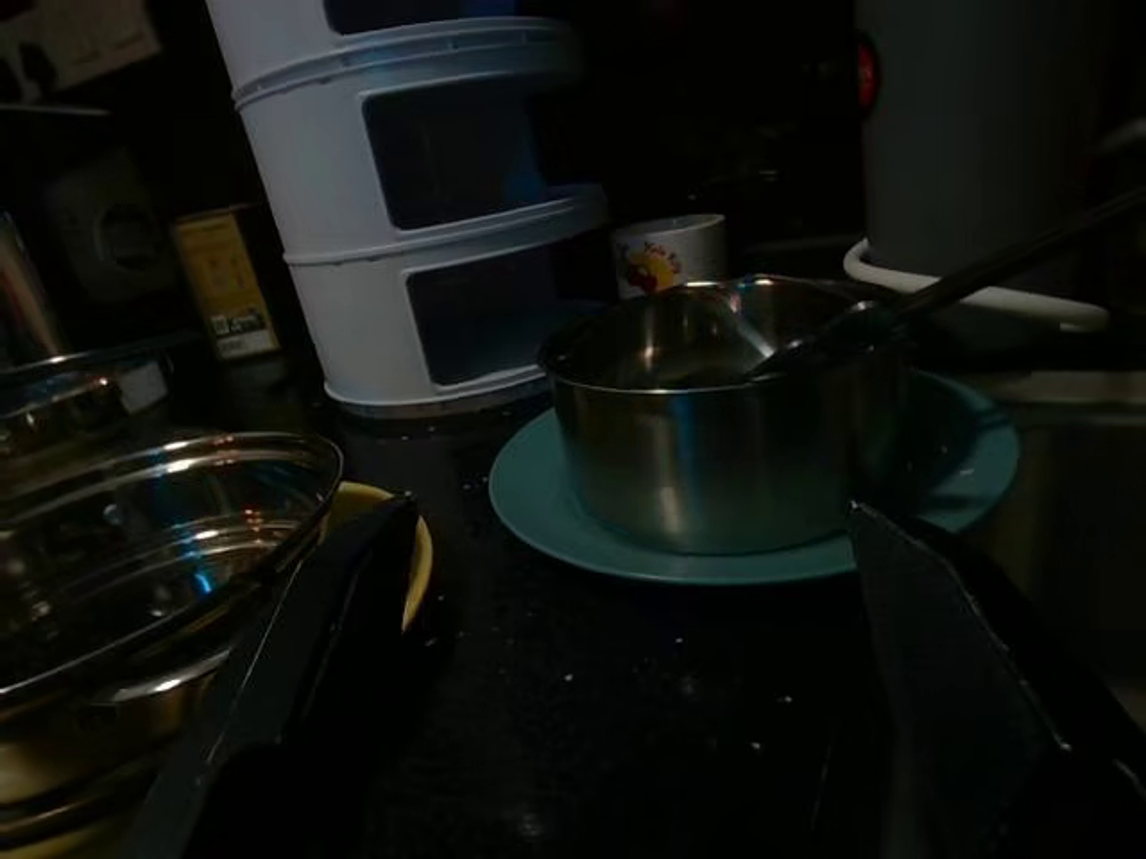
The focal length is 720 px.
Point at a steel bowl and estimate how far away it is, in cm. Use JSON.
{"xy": [699, 460], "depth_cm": 24.8}
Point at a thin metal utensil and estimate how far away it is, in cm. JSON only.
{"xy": [869, 323], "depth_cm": 25.0}
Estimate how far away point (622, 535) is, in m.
0.284
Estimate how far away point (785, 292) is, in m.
0.334
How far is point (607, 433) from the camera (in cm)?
26.6
